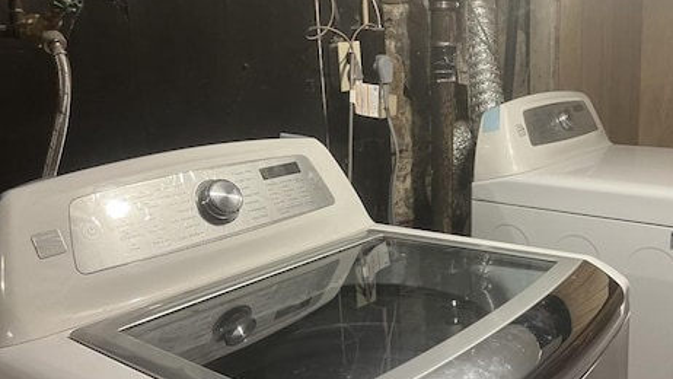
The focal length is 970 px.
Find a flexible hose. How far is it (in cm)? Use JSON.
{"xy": [61, 101], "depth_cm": 163.5}
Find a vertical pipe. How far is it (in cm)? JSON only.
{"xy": [443, 96], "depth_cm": 251.1}
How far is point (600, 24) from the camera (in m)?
3.106
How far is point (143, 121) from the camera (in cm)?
190.5
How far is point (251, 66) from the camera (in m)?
2.085
